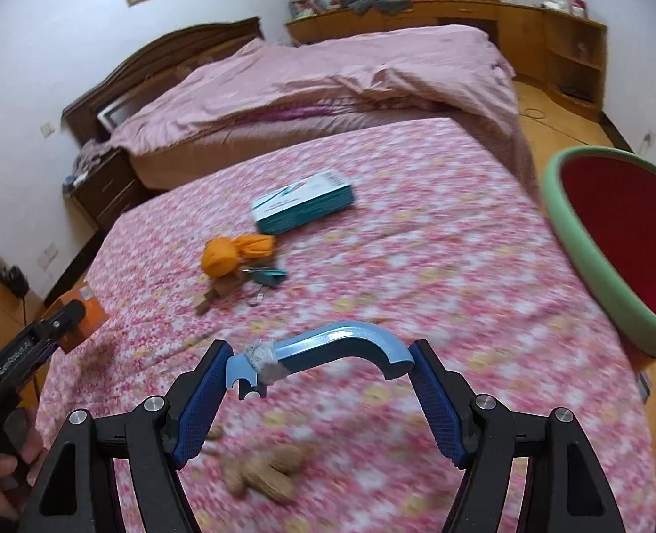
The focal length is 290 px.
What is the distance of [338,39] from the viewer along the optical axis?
1.71 metres

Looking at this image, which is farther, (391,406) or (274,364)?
(391,406)

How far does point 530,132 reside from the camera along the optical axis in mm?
1276

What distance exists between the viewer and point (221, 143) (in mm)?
941

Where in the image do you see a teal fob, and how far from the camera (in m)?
(268, 275), 0.215 m

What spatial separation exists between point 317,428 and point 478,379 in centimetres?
9.2

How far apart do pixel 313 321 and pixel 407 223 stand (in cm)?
10.7

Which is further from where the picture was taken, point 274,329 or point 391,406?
point 274,329

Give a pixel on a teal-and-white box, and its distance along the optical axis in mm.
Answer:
(303, 202), 240 mm

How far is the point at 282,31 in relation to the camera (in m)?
2.47

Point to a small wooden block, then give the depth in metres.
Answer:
(205, 303), 0.218 metres

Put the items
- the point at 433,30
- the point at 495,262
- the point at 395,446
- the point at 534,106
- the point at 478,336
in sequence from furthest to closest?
the point at 534,106 → the point at 433,30 → the point at 495,262 → the point at 478,336 → the point at 395,446

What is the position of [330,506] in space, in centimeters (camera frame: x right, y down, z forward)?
(0.2, 12.2, 11.1)

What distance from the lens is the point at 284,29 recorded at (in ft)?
8.15

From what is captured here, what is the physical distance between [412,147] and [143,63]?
88.51 inches

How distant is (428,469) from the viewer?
11.3 cm

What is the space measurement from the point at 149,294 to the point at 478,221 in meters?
0.31

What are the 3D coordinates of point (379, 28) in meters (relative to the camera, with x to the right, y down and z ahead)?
(0.524, -2.360, 2.154)

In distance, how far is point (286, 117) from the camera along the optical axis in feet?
2.63

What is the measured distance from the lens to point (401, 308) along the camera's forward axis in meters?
0.18
